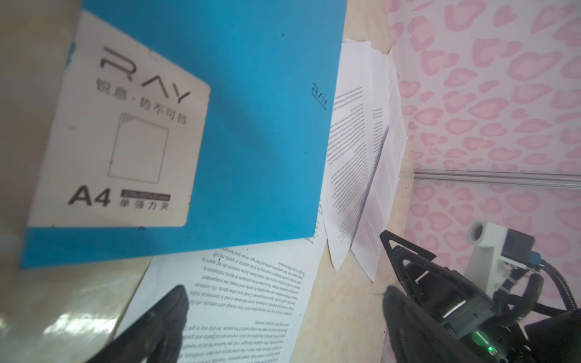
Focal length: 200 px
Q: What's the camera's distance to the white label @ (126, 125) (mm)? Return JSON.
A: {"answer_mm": 94}
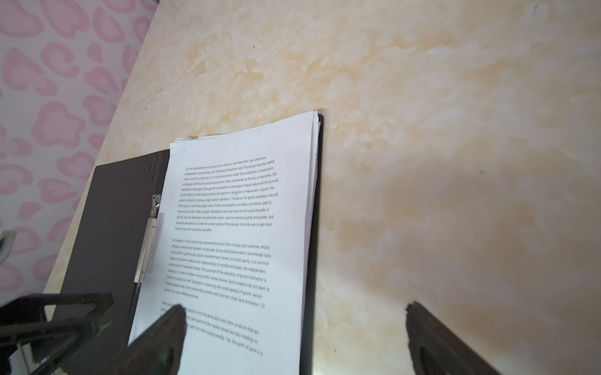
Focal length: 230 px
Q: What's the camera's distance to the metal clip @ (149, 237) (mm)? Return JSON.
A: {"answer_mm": 281}
